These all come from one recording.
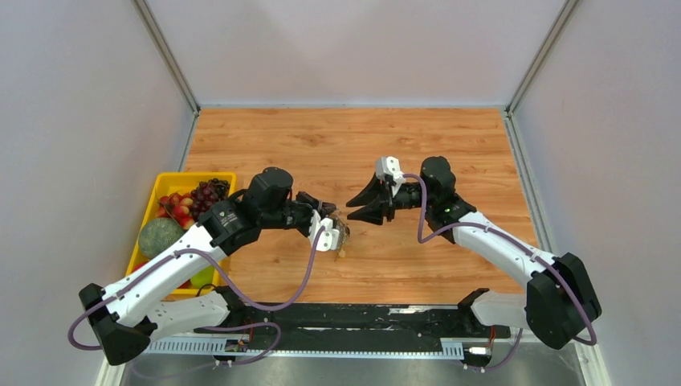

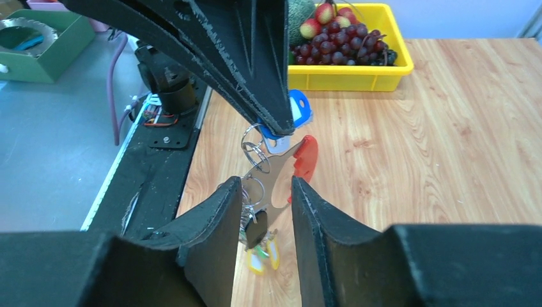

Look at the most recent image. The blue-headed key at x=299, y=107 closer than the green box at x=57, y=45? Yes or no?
Yes
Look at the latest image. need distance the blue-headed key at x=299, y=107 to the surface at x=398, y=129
Approx. 0.37 meters
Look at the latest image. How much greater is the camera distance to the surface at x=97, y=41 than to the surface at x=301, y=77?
Approx. 0.18 meters
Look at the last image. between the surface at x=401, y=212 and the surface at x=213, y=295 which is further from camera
The surface at x=401, y=212
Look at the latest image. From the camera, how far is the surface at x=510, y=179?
Approx. 0.41 meters
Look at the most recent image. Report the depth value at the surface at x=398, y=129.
Approx. 0.48 meters
